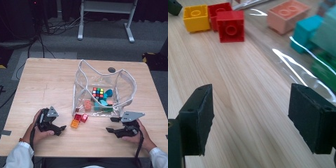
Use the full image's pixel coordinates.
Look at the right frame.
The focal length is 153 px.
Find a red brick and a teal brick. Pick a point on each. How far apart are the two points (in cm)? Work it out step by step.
Red brick: pixel (230, 21), depth ≈ 17.1 cm
Teal brick: pixel (308, 33), depth ≈ 15.3 cm
Difference across the image ≈ 8.2 cm
Depth difference = 17.1 - 15.3 = 1.8 cm
Distance = √(difference across the image² + depth difference²) = √(8.2² + 1.8²) = 8.4 cm
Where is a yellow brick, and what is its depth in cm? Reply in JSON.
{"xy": [196, 17], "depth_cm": 19.1}
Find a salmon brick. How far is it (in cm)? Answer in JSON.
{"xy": [288, 15], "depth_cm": 18.6}
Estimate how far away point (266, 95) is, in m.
0.147
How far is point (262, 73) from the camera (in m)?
0.162
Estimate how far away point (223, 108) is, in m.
0.141
